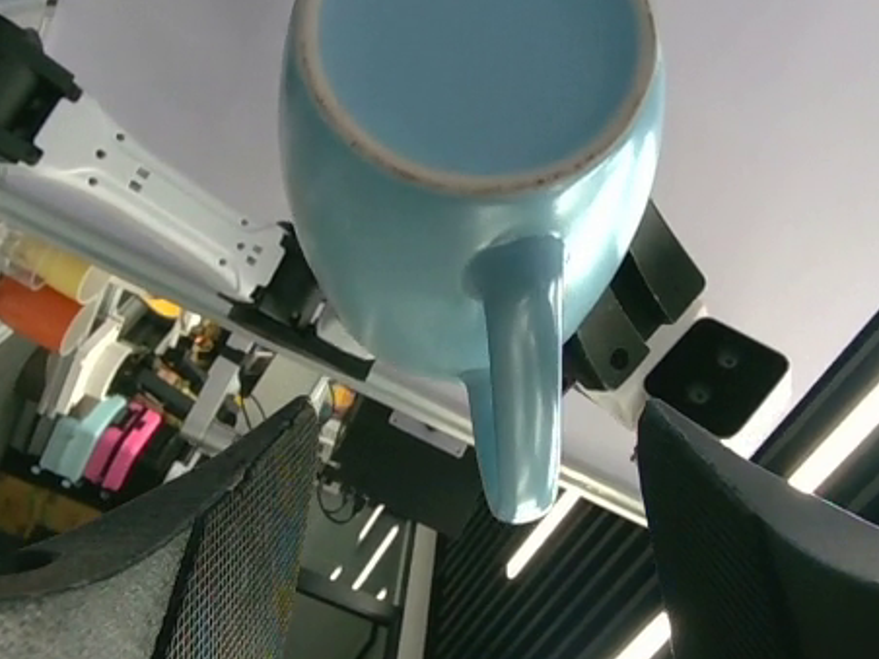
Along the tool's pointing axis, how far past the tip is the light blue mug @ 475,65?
2 cm
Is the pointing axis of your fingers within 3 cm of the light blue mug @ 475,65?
no
